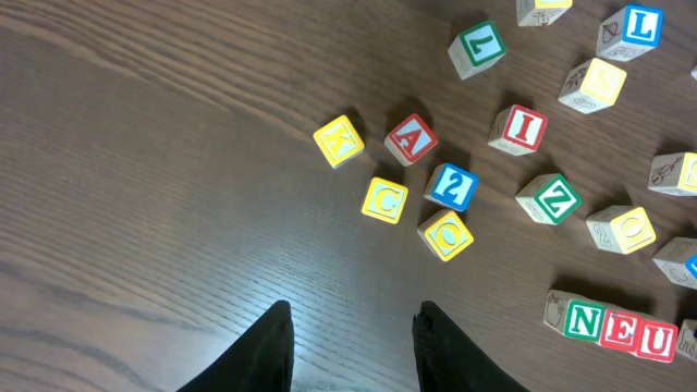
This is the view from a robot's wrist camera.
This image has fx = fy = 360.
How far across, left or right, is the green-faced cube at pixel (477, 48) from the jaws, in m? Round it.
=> For the green-faced cube at pixel (477, 48): 0.10 meters to the right.
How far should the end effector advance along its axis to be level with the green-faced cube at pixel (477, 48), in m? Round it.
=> Around 0.23 meters forward.
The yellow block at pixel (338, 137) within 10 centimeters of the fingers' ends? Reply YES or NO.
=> NO
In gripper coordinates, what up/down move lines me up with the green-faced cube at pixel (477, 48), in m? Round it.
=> The gripper's vertical error to the green-faced cube at pixel (477, 48), expressed in its own frame, is 0.05 meters up.
